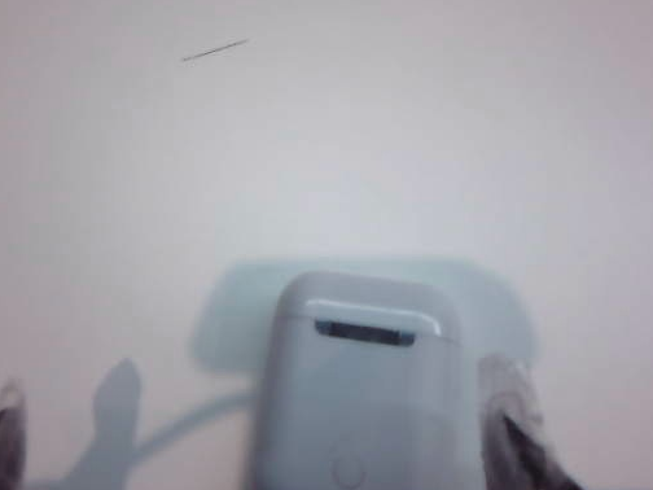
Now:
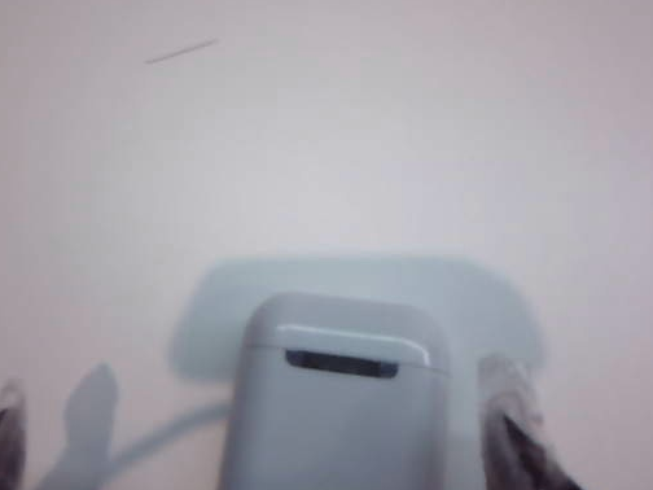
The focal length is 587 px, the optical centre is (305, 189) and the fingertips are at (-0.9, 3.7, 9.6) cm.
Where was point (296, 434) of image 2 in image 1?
[324, 398]
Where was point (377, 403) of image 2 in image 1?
[395, 369]
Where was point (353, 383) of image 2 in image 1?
[374, 350]
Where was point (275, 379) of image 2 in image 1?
[305, 347]
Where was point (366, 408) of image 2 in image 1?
[385, 374]
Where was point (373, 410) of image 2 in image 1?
[392, 375]
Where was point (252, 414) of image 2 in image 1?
[283, 381]
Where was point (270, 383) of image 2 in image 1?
[301, 351]
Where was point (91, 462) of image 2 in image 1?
[117, 451]
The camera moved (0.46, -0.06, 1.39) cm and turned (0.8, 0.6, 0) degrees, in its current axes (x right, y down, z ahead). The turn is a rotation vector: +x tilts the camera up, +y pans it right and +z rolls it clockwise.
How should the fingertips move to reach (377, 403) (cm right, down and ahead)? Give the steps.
Same point in image 1: (395, 369)
Lens distortion: small
Without the rotation = (395, 369) rotated by (-0.8, -0.6, 0) degrees = (389, 378)
Shift in y = 378 - 403 = -25 px
Pixels from centre = 378 - 189 = 189 px
Depth = (focal length * move down - pixels from centre * move ahead) / shift = (587 * (-0.06) - 189 * 1.39) / (-25) = (-35.22 - 262.71) / (-25) = -297.93 / (-25) = 11.9 cm
Right of the camera = (x - centre x) * depth / focal length = (377 - 305) * 11.9 / 587 = 1.5 cm
Down from the camera = (y - centre y) * depth / focal length = (403 - 189) * 11.9 / 587 = 4.3 cm
From the fingertips = (right, down, depth) - fingertips = (1.5, 4.3, 11.9) - (-0.9, 3.7, 9.6) = (2.4, 0.6, 2.3) cm
Between the fingers? no
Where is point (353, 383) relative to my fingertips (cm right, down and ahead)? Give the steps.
Same point in image 1: (374, 350)
Lens distortion: small
Without the rotation = (374, 350) rotated by (-0.8, -0.6, 0) degrees = (368, 359)
Shift in y = 359 - 383 = -24 px
Pixels from centre = 359 - 189 = 170 px
Depth = (focal length * move down - pixels from centre * move ahead) / shift = (587 * (-0.06) - 170 * 1.39) / (-24) = (-35.22 - 236.3) / (-24) = -271.52 / (-24) = 11.3 cm
Right of the camera = (x - centre x) * depth / focal length = (353 - 305) * 11.3 / 587 = 0.9 cm
Down from the camera = (y - centre y) * depth / focal length = (383 - 189) * 11.3 / 587 = 3.7 cm
From the fingertips = (right, down, depth) - fingertips = (0.9, 3.7, 11.3) - (-0.9, 3.7, 9.6) = (1.8, 0.0, 1.7) cm
Between the fingers? no
